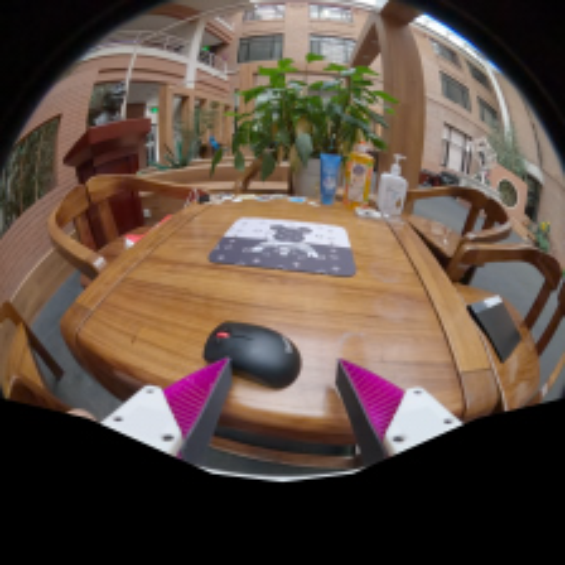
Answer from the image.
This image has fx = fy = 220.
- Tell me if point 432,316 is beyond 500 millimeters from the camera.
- No.
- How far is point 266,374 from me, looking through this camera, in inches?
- 7.2 inches.
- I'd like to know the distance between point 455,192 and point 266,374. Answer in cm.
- 165.3 centimeters.
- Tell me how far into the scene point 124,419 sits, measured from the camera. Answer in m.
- 0.062 meters.
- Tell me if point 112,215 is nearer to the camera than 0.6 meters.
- No.
